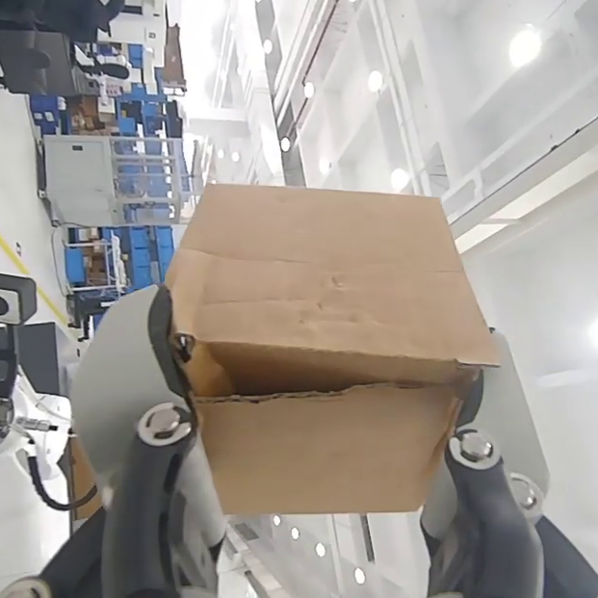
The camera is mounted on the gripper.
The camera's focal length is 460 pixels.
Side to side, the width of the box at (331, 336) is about 2.9 in.
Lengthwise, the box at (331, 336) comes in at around 4.2 in.
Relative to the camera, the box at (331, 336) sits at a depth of 4.1 in.
